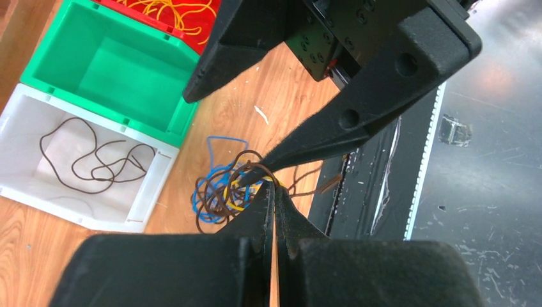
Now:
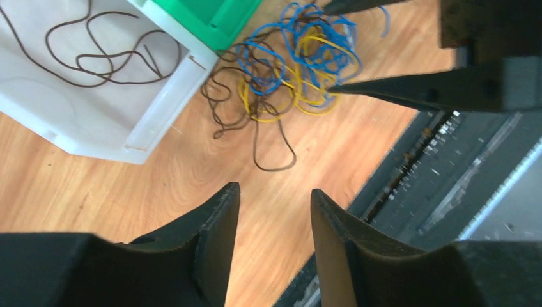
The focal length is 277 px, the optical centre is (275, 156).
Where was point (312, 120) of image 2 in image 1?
hidden
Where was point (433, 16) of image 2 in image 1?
[310, 85]
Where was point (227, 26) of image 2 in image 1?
[177, 129]
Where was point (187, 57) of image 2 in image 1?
[157, 153]
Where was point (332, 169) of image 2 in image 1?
hidden
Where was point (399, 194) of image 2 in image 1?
[341, 207]
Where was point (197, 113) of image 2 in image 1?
[174, 189]
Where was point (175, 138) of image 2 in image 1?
[163, 211]
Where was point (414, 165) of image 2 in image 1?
[343, 183]
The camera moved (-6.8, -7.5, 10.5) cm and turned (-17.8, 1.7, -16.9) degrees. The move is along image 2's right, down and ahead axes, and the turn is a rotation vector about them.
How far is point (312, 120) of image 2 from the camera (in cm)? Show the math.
Same point in image 1: hidden, so can't triangulate
Estimated depth ≈ 29.2 cm
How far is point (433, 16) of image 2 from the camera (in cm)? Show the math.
Same point in image 1: (310, 85)
Lens distortion: small
Without the rotation = (310, 85) rotated by (17.8, -1.7, 16.9) degrees = (341, -1)
Shift in x = 341 − 433 = -92 px
Pixels from centre = 341 − 275 = 66 px
Depth = (focal length × move right − pixels from centre × move ahead) ÷ shift = (277 × (-6.8) − 66 × 10.5) ÷ (-92) = (-1883.6 − 693) ÷ (-92) = -2576.6 ÷ (-92) = 28.0 cm
